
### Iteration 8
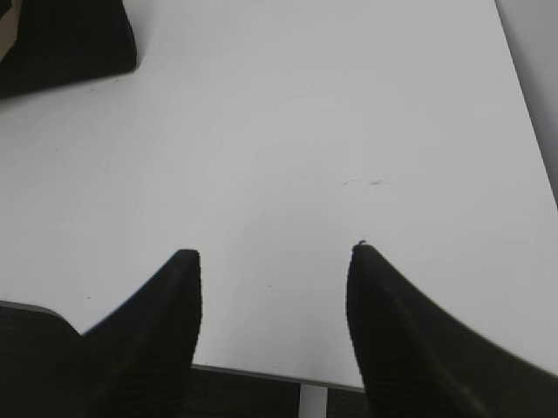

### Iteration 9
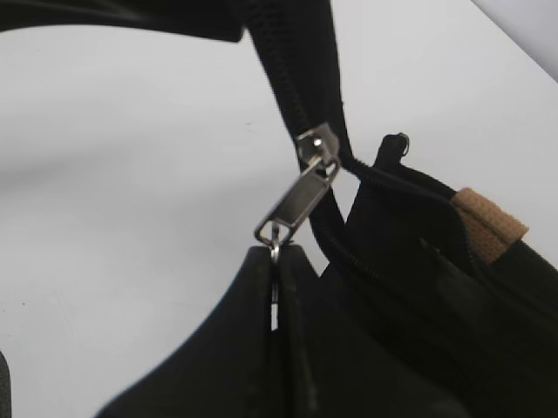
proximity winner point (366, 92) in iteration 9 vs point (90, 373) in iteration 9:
point (90, 373) in iteration 9
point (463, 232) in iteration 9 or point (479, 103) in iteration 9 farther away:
point (479, 103) in iteration 9
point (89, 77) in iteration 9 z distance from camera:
44.9cm
